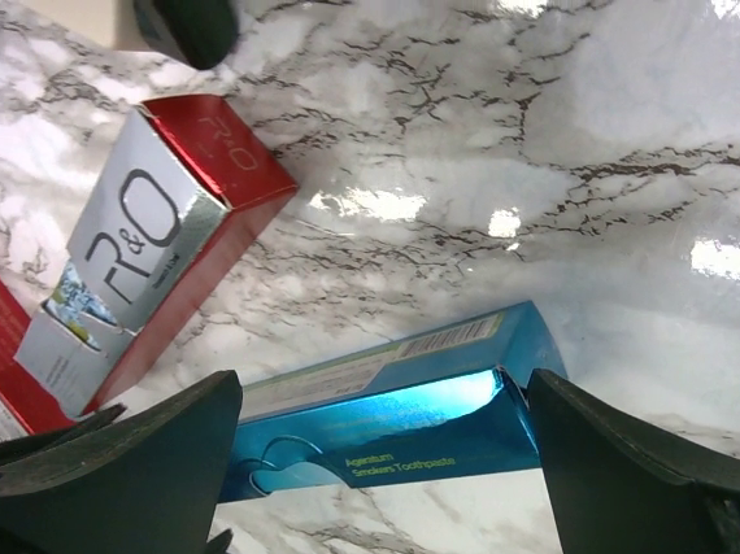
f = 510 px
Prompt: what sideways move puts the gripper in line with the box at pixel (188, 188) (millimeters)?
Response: 64mm left

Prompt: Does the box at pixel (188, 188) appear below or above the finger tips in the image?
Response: above

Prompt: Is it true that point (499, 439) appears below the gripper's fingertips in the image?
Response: yes

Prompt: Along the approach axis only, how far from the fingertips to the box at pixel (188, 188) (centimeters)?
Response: 6.0cm

